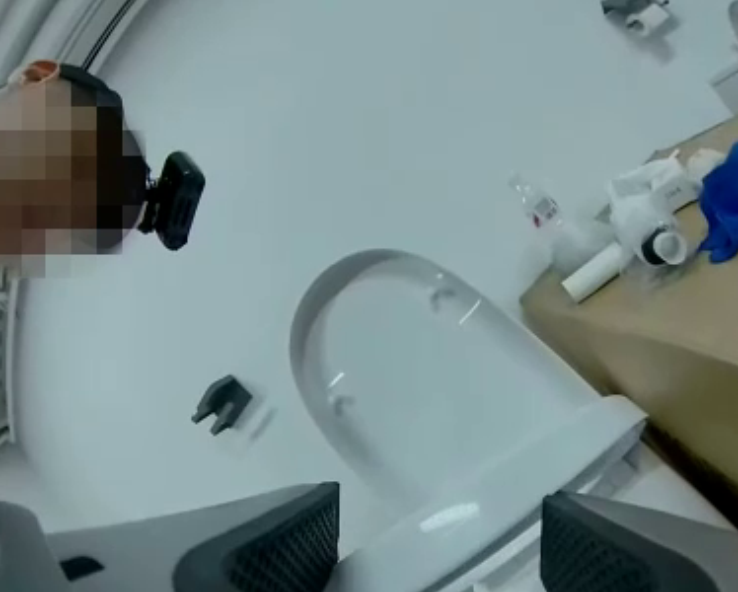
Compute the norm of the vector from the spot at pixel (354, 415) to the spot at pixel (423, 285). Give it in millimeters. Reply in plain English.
Looks like 260 mm.
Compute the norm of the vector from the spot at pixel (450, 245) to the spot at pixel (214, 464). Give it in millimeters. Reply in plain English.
Looks like 1084 mm.
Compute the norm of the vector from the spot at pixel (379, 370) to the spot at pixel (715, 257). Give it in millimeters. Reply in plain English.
Looks like 491 mm.
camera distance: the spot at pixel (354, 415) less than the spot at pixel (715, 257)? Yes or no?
no
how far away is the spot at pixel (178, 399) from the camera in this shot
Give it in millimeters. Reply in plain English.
Its depth is about 971 mm.
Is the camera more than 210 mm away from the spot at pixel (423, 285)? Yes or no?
yes
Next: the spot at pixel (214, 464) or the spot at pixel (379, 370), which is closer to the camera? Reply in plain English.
The spot at pixel (379, 370), I think.
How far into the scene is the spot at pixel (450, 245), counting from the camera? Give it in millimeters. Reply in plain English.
The depth is 703 mm.
